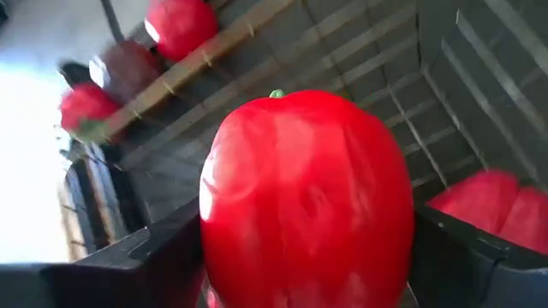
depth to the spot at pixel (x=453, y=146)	20.7 centimeters
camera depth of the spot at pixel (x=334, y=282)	6.9 centimeters
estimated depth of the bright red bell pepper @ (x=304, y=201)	7.0 centimeters
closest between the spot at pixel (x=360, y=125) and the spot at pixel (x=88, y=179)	the spot at pixel (x=360, y=125)
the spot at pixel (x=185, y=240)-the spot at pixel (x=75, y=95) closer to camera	the spot at pixel (x=185, y=240)
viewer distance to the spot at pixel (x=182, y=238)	7.4 centimeters
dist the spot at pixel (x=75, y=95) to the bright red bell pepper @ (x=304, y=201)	31.9 centimeters
